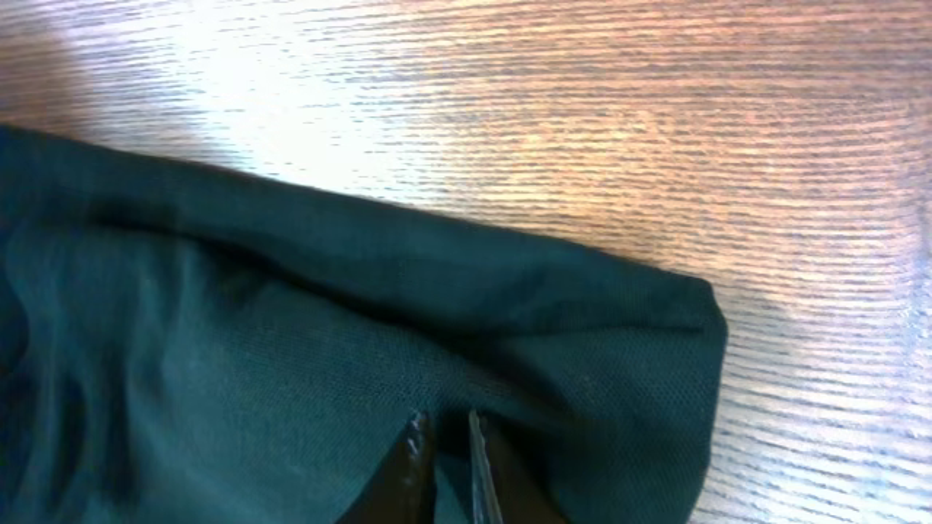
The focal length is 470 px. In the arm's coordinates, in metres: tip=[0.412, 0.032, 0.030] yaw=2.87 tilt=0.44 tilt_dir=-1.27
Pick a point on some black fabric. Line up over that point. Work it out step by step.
Black fabric: at (248, 313)
Where the gripper would land: (483, 397)
Offset right in the picture ~ -0.071 m
Offset up in the picture ~ 0.017 m
Picture right, in the arm's axes = (cos(yaw), sin(yaw)) = (cos(2.87), sin(2.87)) = (-0.963, 0.268)
Picture up, in the arm's axes = (-sin(yaw), cos(yaw)) = (-0.268, -0.963)
Move = offset right * picture right + offset up * picture up = -0.071 * (-0.963, 0.268) + 0.017 * (-0.268, -0.963) = (0.064, -0.035) m
Target = tip + move = (0.412, 0.032) + (0.064, -0.035) = (0.476, -0.003) m
Length of the move = sqrt(0.064**2 + (-0.035)**2) = 0.073 m
Already lined up (within 0.02 m)? 0.073 >= 0.02, so no
